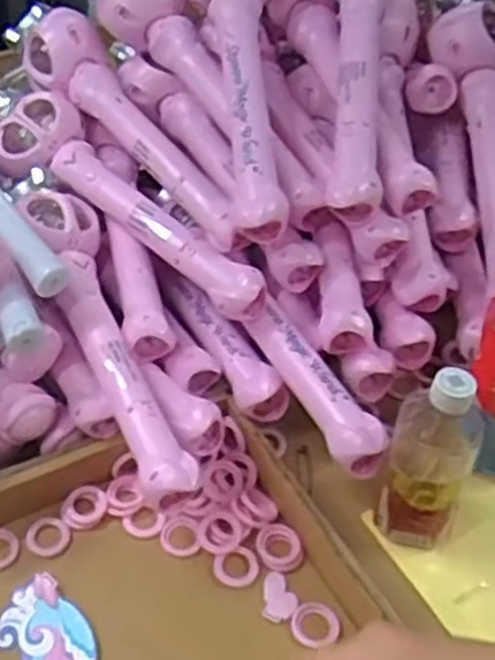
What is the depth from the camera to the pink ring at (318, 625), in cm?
67.8
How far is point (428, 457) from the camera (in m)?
0.654
